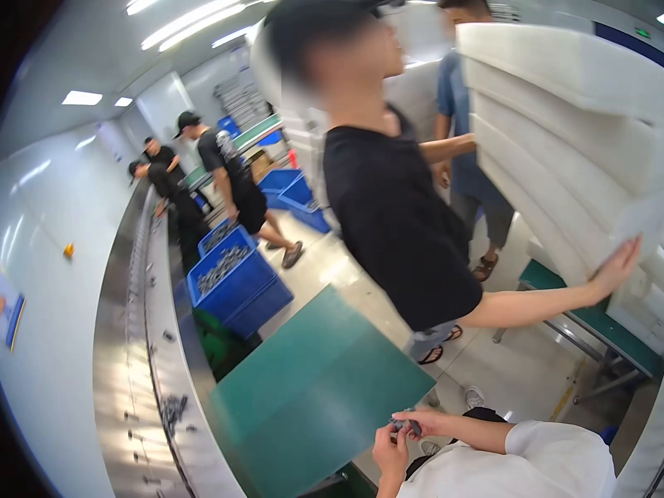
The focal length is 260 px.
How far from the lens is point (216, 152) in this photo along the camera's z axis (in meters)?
1.426

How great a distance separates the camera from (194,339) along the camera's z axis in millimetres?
1222

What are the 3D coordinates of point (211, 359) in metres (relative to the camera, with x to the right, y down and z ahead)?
(-0.994, 0.854, 1.742)

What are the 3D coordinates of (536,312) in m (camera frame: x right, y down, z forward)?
(0.340, 0.108, 0.316)

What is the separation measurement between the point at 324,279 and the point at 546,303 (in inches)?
65.33

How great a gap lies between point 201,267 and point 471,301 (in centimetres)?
181.1

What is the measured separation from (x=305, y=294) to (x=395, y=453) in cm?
151.0

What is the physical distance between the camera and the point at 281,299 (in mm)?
1834

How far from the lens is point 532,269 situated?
734 millimetres

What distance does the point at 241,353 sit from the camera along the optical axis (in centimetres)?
183.7

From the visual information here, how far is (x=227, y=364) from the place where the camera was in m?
1.834

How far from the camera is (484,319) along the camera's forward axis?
1.144 ft

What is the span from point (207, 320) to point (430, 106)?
74.16 inches

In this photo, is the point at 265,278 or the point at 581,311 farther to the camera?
the point at 265,278

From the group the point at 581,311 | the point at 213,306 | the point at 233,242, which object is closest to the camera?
the point at 581,311

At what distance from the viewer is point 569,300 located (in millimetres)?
293

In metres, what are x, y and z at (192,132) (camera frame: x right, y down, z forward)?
(-0.955, -0.762, 1.388)

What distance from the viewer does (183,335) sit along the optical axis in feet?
4.033

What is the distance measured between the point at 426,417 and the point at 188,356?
1.231 meters

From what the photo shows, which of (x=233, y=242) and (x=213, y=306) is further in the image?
(x=233, y=242)

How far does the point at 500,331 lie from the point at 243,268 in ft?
5.204

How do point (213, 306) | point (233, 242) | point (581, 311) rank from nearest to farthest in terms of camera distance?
point (581, 311), point (213, 306), point (233, 242)
